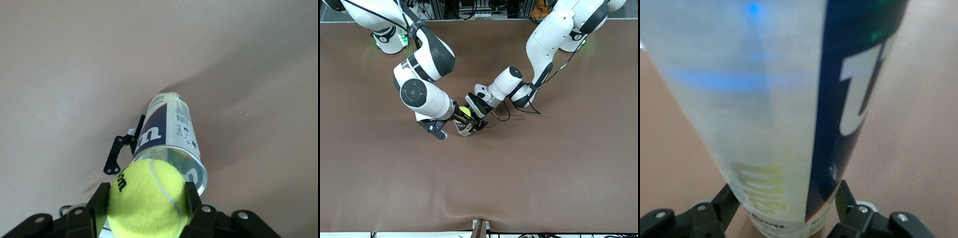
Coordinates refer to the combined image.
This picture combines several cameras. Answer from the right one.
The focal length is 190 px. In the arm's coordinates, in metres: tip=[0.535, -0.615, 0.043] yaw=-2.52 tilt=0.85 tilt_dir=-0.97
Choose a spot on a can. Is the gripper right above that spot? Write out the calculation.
Can: pixel (784, 99)
Spot straight below the gripper: (790, 211)
Gap right in the picture: about 0.006 m (measured in the arm's xy plane; from this camera angle, the point appears left of the landing spot)
Gap up in the picture: about -0.021 m (measured in the arm's xy plane; from this camera angle, the point appears above the landing spot)
Picture right, in the arm's axes = (cos(yaw), sin(yaw)) = (cos(-2.52), sin(-2.52)) = (-0.813, -0.582)
Picture up, in the arm's axes = (-sin(yaw), cos(yaw)) = (0.582, -0.813)
Move = gap right * picture right + gap up * picture up = 0.006 * (-0.813, -0.582) + (-0.021) * (0.582, -0.813) = (-0.017, 0.014) m
Target = tip + move = (0.535, -0.615) + (-0.017, 0.014) = (0.518, -0.601) m
Length of the move = sqrt((-0.017)^2 + 0.014^2) = 0.022 m
Lined up (within 0.02 m)? 0.022 >= 0.02, so no
